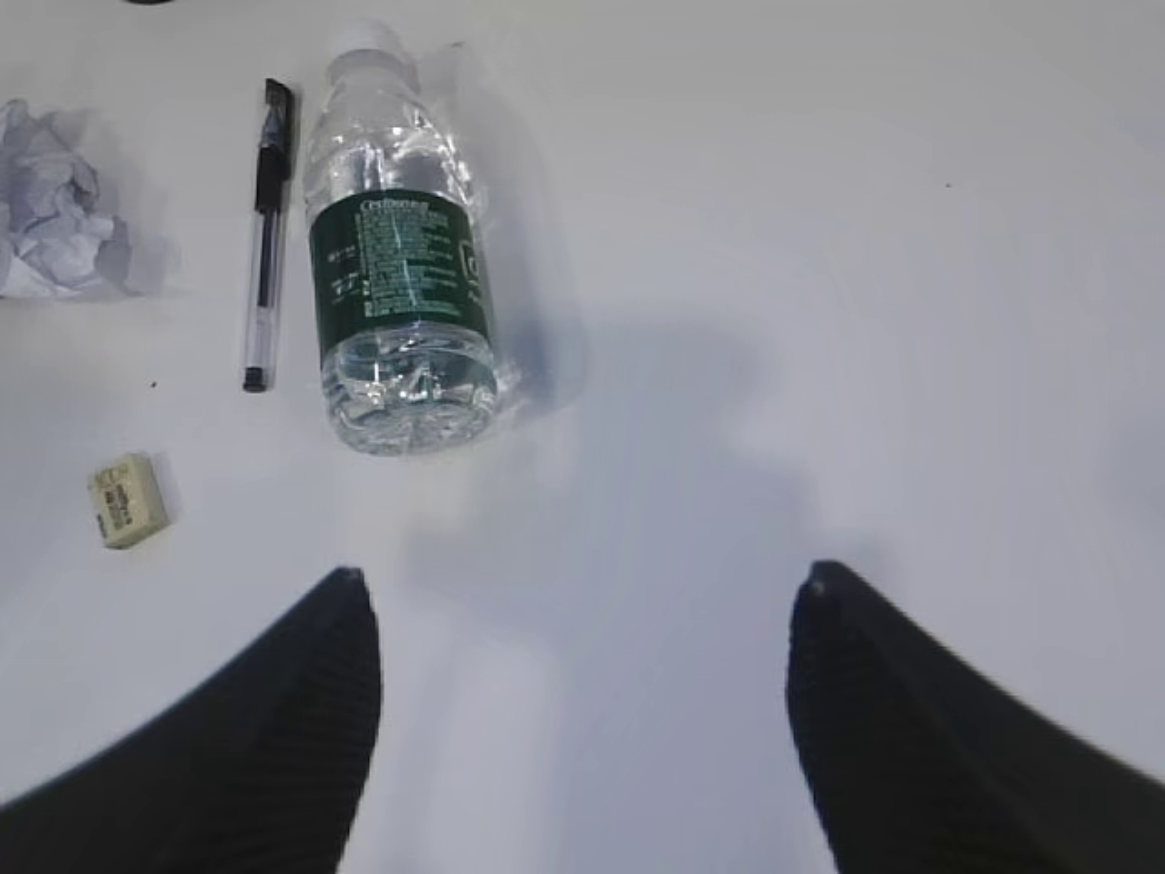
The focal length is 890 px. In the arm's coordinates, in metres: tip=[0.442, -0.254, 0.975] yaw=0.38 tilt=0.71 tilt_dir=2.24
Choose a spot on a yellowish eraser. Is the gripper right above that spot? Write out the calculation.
Yellowish eraser: pixel (122, 490)
Going straight down, the gripper lands at: (701, 611)
Offset right in the image ≈ -0.224 m
Offset up in the image ≈ 0.051 m
Image right, in the arm's axes = (cos(yaw), sin(yaw)) = (cos(0.38), sin(0.38)) = (0.929, 0.371)
Image up, in the arm's axes = (-sin(yaw), cos(yaw)) = (-0.371, 0.929)
Move = offset right * image right + offset up * image up = -0.224 * (0.929, 0.371) + 0.051 * (-0.371, 0.929) = (-0.227, -0.036) m
Target = tip + move = (0.442, -0.254) + (-0.227, -0.036) = (0.215, -0.290) m
Distance to move = sqrt((-0.227)^2 + (-0.036)^2) = 0.230 m
Lined up (within 0.02 m)? 0.230 >= 0.02, so no
